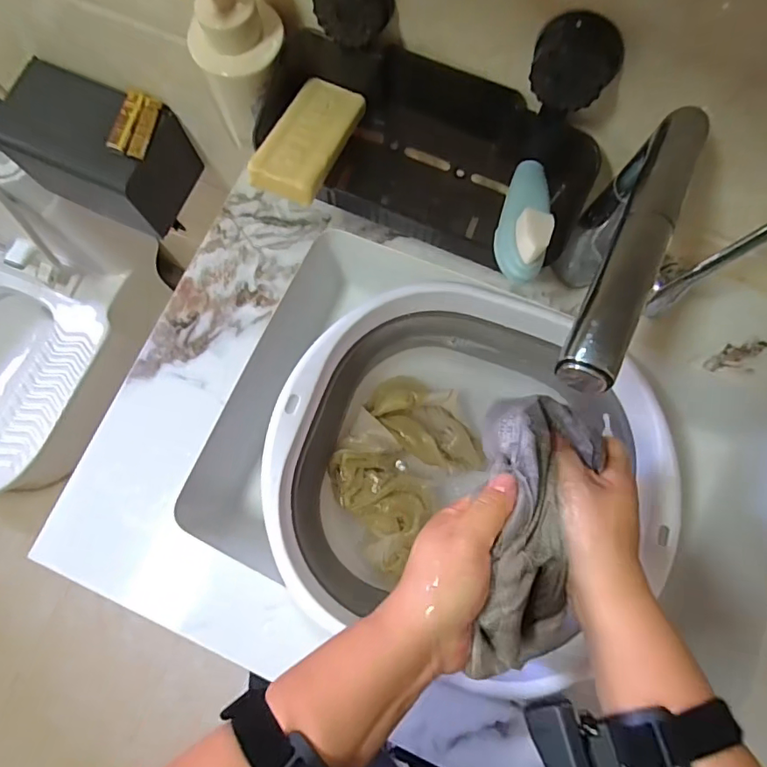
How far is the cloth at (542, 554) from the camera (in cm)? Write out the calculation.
Opposite edges: (542, 395), (521, 667)
True size: about 18.6 cm
Size in the image = sqrt((542 - 521)^2 + (667 - 395)^2) = 273 px
Focal length: about 510 px
Distance = focal length * true size / size in the image = 510 * 18.6 / 273 = 34.7 cm
